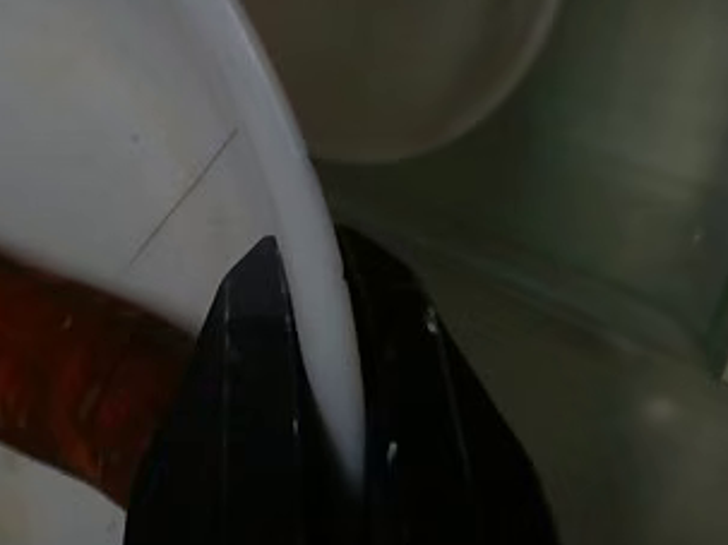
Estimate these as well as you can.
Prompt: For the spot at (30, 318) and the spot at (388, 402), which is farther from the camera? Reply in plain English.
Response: The spot at (30, 318) is farther.

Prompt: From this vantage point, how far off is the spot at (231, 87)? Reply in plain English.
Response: I'd estimate 7.8 cm.

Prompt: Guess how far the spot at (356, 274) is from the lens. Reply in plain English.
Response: Roughly 8.5 cm.

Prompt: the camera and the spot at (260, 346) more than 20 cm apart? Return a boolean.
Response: False

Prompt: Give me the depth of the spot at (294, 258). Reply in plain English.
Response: The spot at (294, 258) sits about 8.0 cm away.

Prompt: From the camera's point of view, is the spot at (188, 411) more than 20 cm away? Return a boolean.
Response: False

